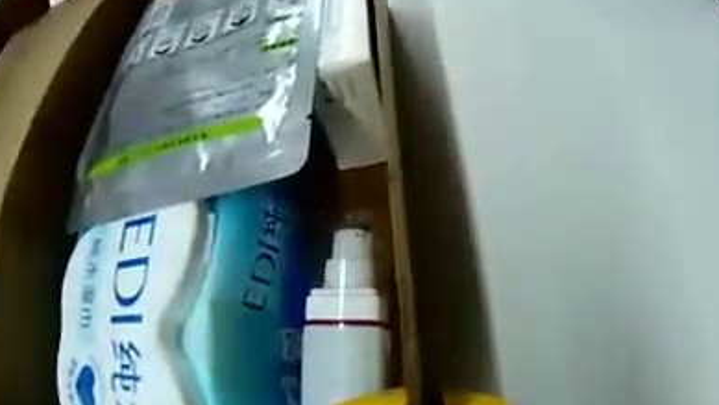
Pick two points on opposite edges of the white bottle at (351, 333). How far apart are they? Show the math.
Physical size ≈ 2.8 cm
Opposite edges: (304, 333), (389, 333)
Size in pixels = 389 − 304 = 85 px
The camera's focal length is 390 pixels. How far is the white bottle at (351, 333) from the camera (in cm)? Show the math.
Distance = focal length × physical size ÷ size in pixels = 390 × 2.8 ÷ 85 = 12.8 cm
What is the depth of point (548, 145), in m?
0.191
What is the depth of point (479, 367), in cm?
14.8
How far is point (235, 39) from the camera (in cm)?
13.6
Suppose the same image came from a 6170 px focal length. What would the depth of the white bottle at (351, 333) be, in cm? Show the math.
Distance = focal length × physical size ÷ size in pixels = 6170 × 2.8 ÷ 85 = 203.2 cm
